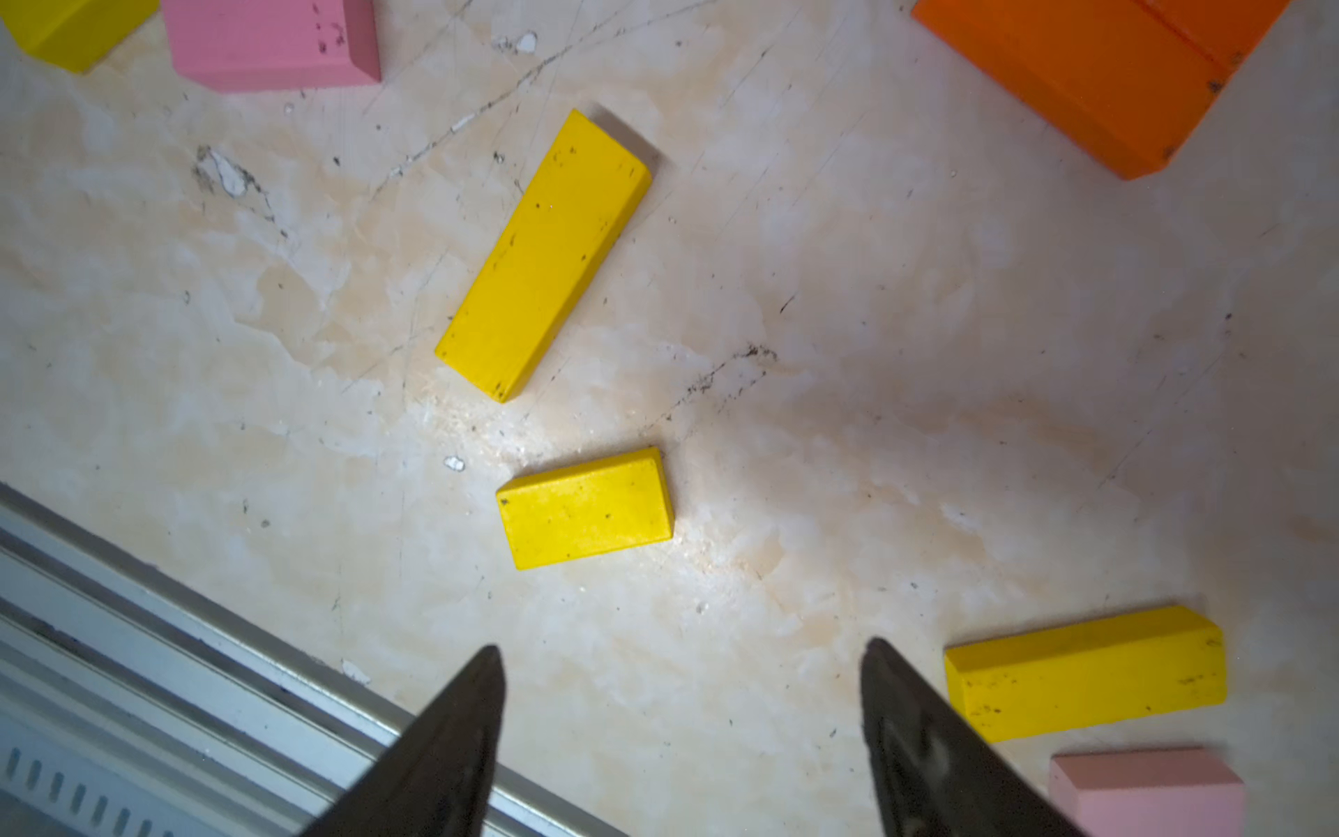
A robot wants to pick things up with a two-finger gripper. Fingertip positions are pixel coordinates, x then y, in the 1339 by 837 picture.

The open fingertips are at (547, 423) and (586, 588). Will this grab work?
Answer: Yes

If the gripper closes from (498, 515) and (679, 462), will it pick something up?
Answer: Yes

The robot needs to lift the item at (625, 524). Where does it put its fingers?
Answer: [[573, 431], [607, 570]]

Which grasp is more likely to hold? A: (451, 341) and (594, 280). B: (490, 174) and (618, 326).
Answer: B

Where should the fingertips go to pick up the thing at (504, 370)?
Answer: [[485, 222], [607, 317]]

